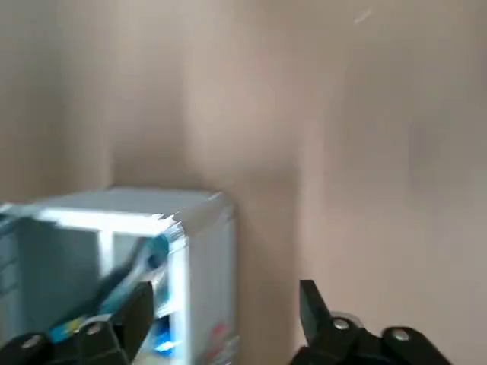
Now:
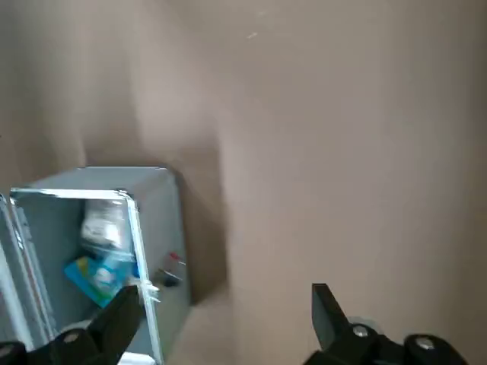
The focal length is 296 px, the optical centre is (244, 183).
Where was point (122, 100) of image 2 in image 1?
[170, 104]
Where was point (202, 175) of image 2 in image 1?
[268, 211]
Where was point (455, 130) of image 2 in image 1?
out of view
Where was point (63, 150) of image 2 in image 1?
[85, 165]
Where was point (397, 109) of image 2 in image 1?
out of view
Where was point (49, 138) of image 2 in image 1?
[70, 149]
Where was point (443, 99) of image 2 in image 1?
out of view
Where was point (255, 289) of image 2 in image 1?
out of view
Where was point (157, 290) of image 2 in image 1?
out of view
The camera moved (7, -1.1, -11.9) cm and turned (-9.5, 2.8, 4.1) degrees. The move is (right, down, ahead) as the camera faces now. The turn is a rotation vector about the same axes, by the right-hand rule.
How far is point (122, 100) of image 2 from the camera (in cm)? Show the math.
Match in image 1: (170, 104)
Lens distortion: small
Corrected for the turn = (170, 104) rotated by (9.5, -2.8, -4.1) degrees = (142, 54)
Shift in y = 54 - 100 = -46 px
Pixels from centre = 54 - 183 = -129 px
Depth = (focal length * move down - pixels from centre * move ahead) / shift = (296 * (-1.1) - (-129) * (-11.9)) / (-46) = (-325.6 - 1535.1) / (-46) = -1860.7 / (-46) = 40.5 cm
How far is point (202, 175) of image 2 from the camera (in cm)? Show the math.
Match in image 1: (268, 211)
Lens distortion: small
Corrected for the turn = (268, 211) rotated by (9.5, -2.8, -4.1) degrees = (254, 161)
Shift in x = 254 - 202 = 52 px
Pixels from centre = 254 - 244 = 10 px
Depth = (focal length * move right - pixels from centre * move ahead) / shift = (296 * 7 - 10 * (-11.9)) / 52 = (2072 - (-119)) / 52 = 2191 / 52 = 42.1 cm
